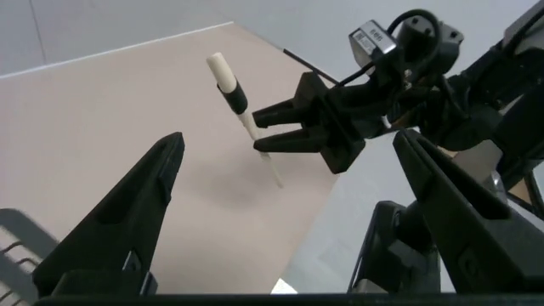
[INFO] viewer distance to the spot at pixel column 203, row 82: 0.725 metres
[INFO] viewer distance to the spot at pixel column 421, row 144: 0.112 metres
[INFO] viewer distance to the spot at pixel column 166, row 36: 0.815 metres
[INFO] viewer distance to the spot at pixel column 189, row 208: 0.453 metres
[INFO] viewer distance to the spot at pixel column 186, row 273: 0.383 metres
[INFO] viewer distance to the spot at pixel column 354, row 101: 0.317 metres
